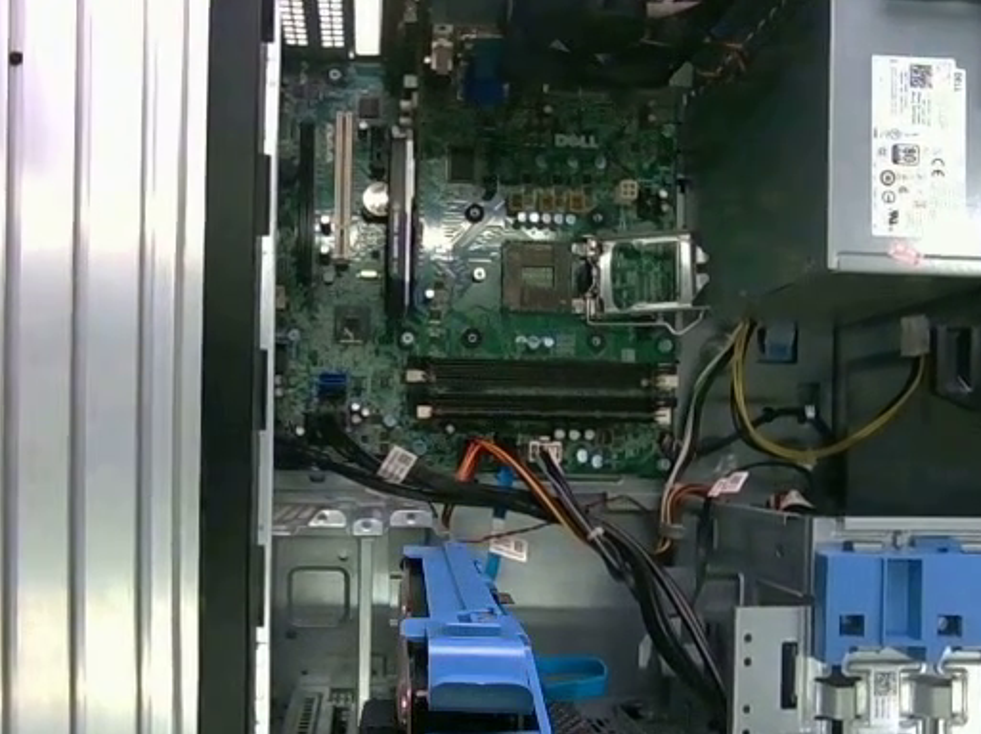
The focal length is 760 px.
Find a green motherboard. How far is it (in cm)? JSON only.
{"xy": [538, 172], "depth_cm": 45.7}
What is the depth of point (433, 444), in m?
0.450
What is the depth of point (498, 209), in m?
0.456
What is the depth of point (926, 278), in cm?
33.2
